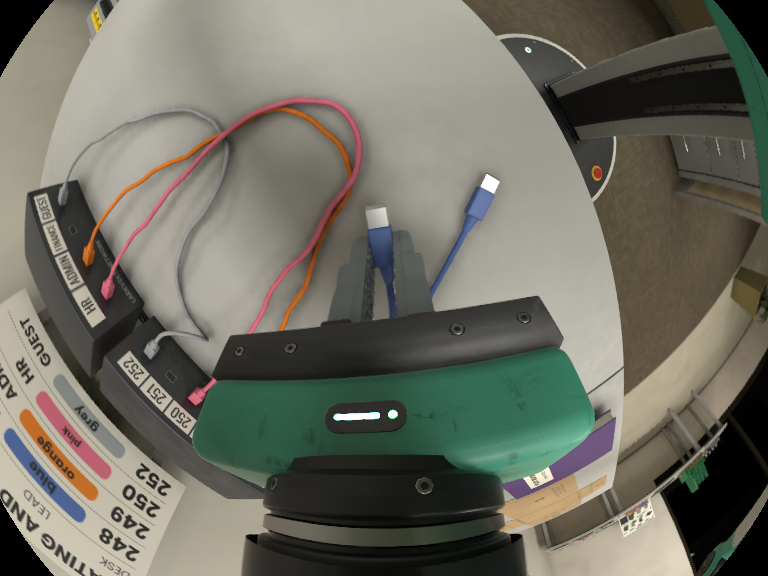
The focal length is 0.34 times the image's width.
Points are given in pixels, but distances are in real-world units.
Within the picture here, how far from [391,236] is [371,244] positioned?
0.041ft

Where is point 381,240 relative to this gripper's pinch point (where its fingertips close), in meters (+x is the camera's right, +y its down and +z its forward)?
(-0.001, -0.002, -0.011)

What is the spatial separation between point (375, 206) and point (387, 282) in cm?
4.8

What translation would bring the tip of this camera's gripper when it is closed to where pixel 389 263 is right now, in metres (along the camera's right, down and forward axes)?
(0.004, 0.011, -0.006)

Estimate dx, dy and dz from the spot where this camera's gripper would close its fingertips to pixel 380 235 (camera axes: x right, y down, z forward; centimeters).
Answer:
(-0.2, -0.5, -1.3)

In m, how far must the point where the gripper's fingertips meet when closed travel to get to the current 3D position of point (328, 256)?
0.07

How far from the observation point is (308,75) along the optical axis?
0.509 feet

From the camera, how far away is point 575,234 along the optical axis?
196 mm

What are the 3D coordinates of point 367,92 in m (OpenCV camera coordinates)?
(-0.012, -0.148, 0.162)

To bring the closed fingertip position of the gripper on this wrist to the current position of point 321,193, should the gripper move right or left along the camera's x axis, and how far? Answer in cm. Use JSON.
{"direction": "left", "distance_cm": 4.9}

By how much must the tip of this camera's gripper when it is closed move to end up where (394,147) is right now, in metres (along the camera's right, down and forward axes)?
(0.008, -0.080, 0.017)

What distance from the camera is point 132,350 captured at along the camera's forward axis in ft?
0.67

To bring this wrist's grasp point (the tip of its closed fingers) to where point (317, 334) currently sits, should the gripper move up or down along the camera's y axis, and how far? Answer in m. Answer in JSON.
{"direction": "down", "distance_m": 0.040}

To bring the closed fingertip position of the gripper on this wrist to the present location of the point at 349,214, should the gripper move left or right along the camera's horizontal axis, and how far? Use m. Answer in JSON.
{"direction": "left", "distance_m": 0.027}

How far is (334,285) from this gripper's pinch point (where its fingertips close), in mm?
81

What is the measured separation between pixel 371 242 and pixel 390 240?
0.01 metres

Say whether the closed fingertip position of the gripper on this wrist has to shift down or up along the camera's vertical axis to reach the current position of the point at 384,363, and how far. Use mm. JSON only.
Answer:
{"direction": "down", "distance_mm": 45}

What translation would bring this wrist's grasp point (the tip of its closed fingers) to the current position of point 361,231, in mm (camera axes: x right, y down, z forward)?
(-18, -20, 44)

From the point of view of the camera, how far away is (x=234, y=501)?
1.100 ft

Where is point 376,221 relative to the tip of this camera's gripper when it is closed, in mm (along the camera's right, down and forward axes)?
(-4, -13, -14)
